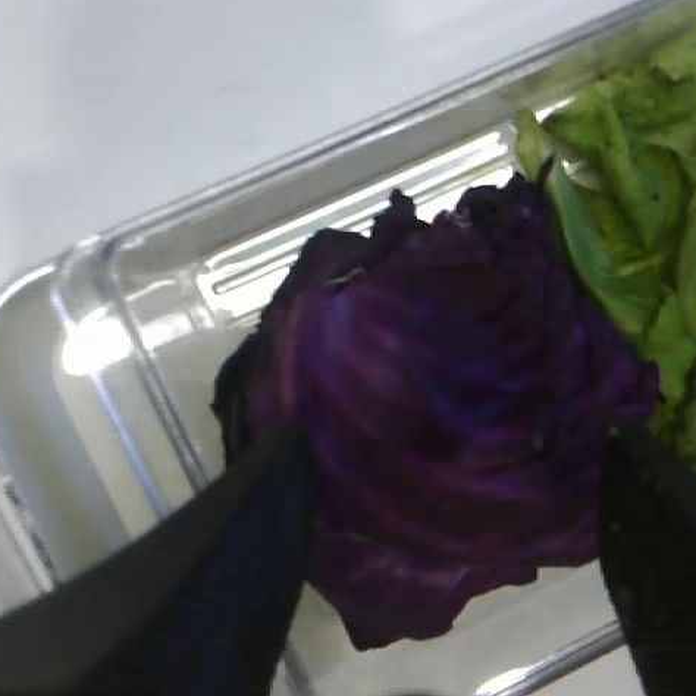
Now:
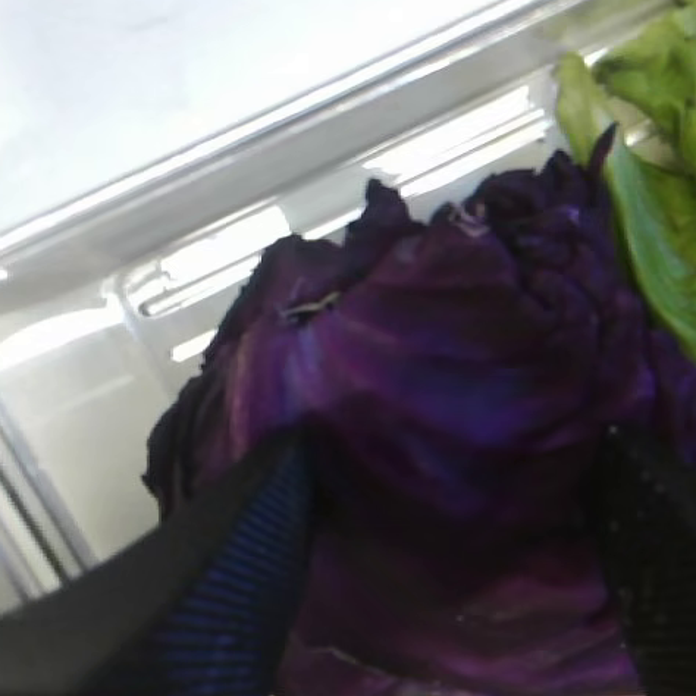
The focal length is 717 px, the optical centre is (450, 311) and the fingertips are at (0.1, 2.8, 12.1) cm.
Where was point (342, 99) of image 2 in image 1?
[369, 132]
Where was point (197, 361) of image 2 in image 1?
[255, 321]
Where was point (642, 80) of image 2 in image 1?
[575, 128]
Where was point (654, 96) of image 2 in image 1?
[583, 139]
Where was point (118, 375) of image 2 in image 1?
[194, 332]
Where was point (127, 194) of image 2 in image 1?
[216, 195]
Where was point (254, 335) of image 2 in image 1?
[301, 300]
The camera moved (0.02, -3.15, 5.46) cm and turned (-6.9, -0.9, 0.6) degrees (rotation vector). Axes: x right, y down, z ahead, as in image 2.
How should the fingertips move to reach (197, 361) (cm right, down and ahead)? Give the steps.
Match in image 1: (255, 321)
Lens distortion: small
Corrected for the turn = (255, 321) rotated by (6.9, 0.9, -0.6) degrees = (266, 236)
Disparity in y = 236 - 361 = -125 px
Pixels from centre = 236 - 311 = -75 px
Depth = (focal length · move down - pixels from centre · move ahead) / disparity = (717 · (-3.15) - (-75) · 5.46) / (-125) = (-2258.55 - (-409.5)) / (-125) = -1849.05 / (-125) = 14.8 cm
Right of the camera = (x - centre x) · depth / focal length = (197 - 450) · 14.8 / 717 = -5.2 cm
Down from the camera = (y - centre y) · depth / focal length = (361 - 311) · 14.8 / 717 = 1.0 cm
From the fingertips = (right, down, depth) - fingertips = (-5.2, 1.0, 14.8) - (0.1, 2.8, 12.1) = (-5.3, -1.8, 2.7) cm
Between the fingers? no
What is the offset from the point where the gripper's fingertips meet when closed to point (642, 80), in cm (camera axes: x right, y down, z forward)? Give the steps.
Match in image 1: (575, 128)
Lens distortion: small
Corrected for the turn = (575, 128) rotated by (6.9, 0.9, -0.6) degrees = (589, 30)
Disparity in x = 589 - 642 = -53 px
Pixels from centre = 589 - 450 = 139 px
Depth = (focal length · move right - pixels from centre · move ahead) / disparity = (717 · 0.02 - 139 · 5.46) / (-53) = (14.34 - 758.94) / (-53) = -744.6 / (-53) = 14.0 cm
Right of the camera = (x - centre x) · depth / focal length = (642 - 450) · 14.0 / 717 = 3.7 cm
Down from the camera = (y - centre y) · depth / focal length = (80 - 311) · 14.0 / 717 = -4.5 cm
From the fingertips = (right, down, depth) - fingertips = (3.7, -4.5, 14.0) - (0.1, 2.8, 12.1) = (3.6, -7.3, 1.9) cm
Between the fingers? no
